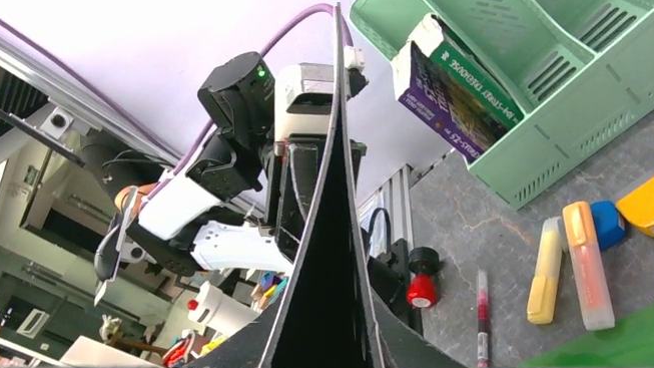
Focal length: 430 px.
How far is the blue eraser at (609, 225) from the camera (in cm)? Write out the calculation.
Real span: about 4.2 cm
Opposite edges: (604, 201), (614, 245)
Span in the image = sqrt((614 - 604)^2 + (245 - 201)^2) = 45 px
Distance = focal length * real span / span in the image = 430 * 4.2 / 45 = 40.1 cm
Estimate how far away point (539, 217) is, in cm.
48.9
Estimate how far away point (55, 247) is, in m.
4.607
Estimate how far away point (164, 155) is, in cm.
86.6
